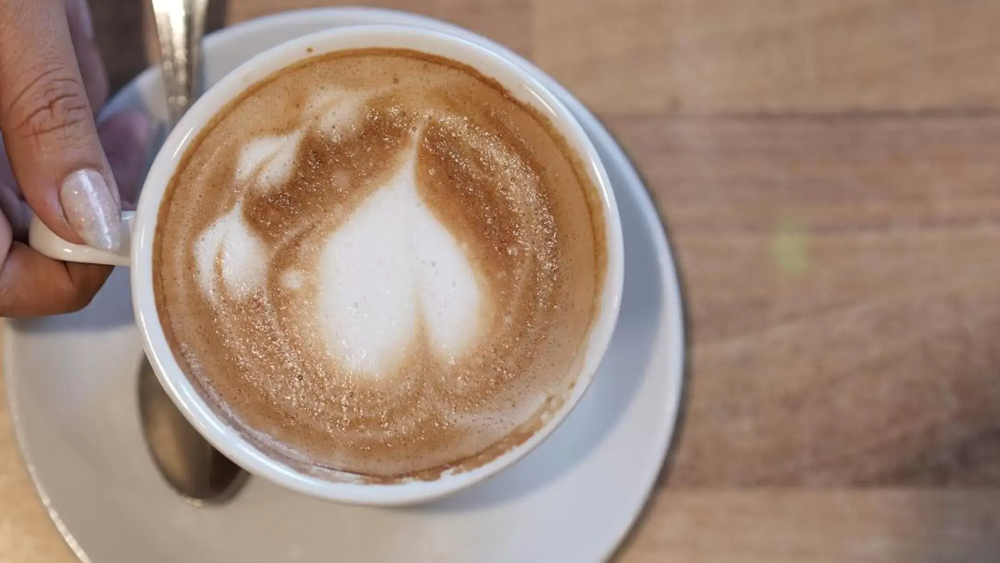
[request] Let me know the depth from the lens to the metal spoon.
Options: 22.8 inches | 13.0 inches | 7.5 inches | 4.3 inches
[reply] 13.0 inches
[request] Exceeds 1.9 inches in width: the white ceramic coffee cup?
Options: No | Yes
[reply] Yes
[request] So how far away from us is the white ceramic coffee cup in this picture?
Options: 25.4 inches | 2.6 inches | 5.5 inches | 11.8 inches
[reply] 11.8 inches
